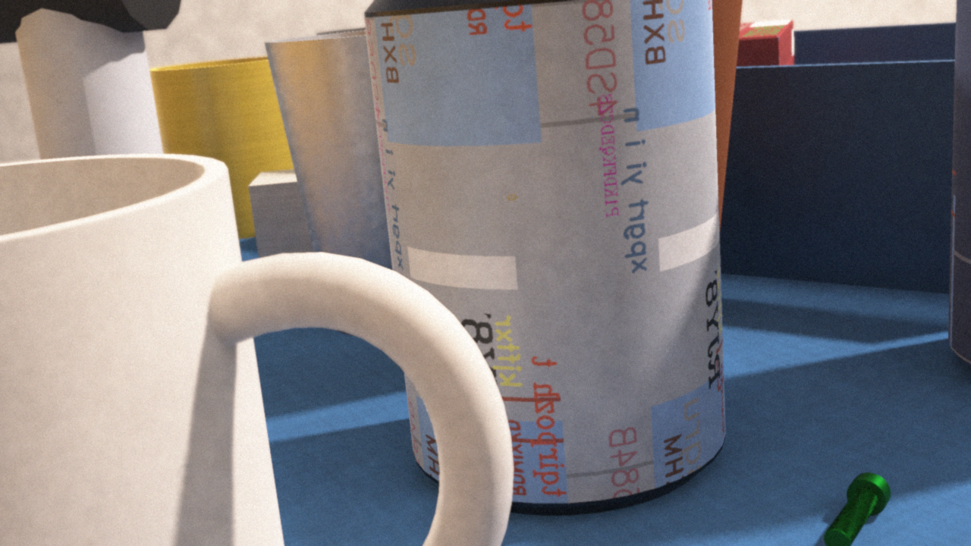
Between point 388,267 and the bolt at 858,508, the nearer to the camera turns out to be the bolt at 858,508.
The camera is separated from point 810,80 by 35.7 centimeters.
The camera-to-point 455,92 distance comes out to 20.3 centimeters.
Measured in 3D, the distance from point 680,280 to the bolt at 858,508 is 5.5 centimeters.
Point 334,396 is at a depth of 30.6 centimeters.
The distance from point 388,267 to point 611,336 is 14.8 centimeters.
